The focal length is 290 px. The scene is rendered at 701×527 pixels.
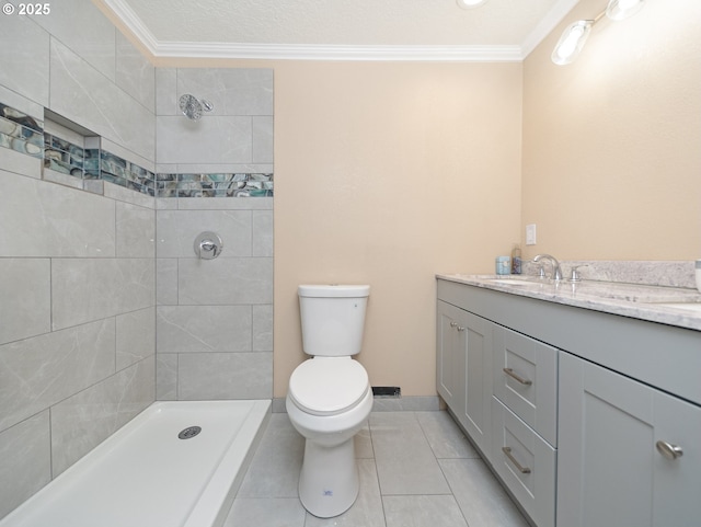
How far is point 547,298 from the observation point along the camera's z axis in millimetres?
843

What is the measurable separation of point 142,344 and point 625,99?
2555 millimetres

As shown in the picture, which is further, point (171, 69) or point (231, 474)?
point (171, 69)

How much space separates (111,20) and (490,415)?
2.52 metres

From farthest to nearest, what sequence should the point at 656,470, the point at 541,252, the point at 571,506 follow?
the point at 541,252 > the point at 571,506 > the point at 656,470

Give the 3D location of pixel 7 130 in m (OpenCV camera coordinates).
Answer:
(-1.14, -0.44, 0.95)

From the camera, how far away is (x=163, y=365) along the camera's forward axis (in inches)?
67.3

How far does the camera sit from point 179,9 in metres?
1.45

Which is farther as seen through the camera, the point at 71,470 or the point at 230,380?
the point at 230,380

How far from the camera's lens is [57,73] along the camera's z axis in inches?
43.7

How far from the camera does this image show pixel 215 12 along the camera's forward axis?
1.46 metres

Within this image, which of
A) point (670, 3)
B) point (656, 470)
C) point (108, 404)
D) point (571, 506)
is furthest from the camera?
point (108, 404)

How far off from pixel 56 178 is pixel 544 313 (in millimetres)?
1887

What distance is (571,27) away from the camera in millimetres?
1225

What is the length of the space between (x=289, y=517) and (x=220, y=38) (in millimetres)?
2380

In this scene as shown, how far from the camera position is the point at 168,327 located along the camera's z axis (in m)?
1.71

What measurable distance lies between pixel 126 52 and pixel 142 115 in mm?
290

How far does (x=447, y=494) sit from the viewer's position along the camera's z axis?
1167mm

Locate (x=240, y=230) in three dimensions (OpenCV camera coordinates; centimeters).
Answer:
(-67, -20, 173)

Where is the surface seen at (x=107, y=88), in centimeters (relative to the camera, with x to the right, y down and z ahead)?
(-115, -83, 135)

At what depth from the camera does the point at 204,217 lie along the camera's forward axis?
67.7 inches

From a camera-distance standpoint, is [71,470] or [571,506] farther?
[71,470]

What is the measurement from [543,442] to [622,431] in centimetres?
29
